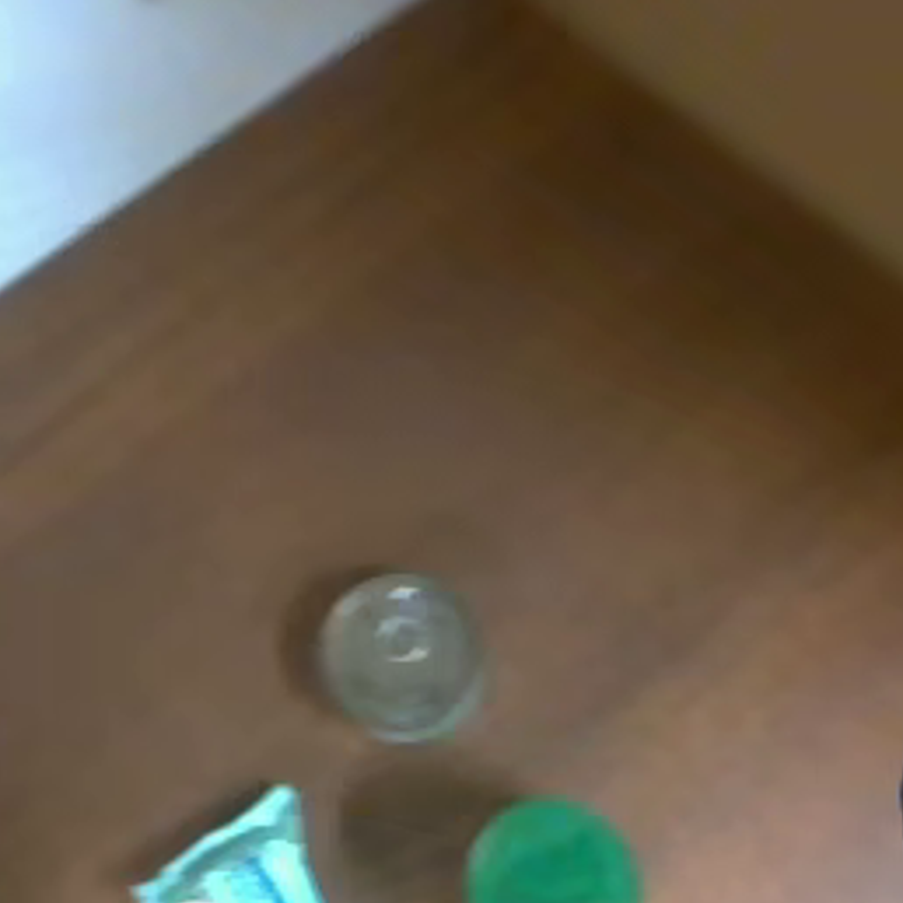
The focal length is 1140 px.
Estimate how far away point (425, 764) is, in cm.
54.0
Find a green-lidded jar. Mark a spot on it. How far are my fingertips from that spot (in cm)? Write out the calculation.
Where the fingertips would meet: pixel (330, 738), depth ≈ 9.5 cm
Green-lidded jar: pixel (558, 890), depth ≈ 43.4 cm
Forward = object depth - fingertip depth = 43.4 - 9.5 = 33.9 cm
Right of the fingertips ≈ 8.7 cm
Down from the fingertips ≈ 18.4 cm
Straight-line distance = √(forward² + right² + down²) = √(33.9² + 8.7² + 18.4²) = 39.5 cm
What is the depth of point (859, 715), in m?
0.522
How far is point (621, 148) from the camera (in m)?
0.693
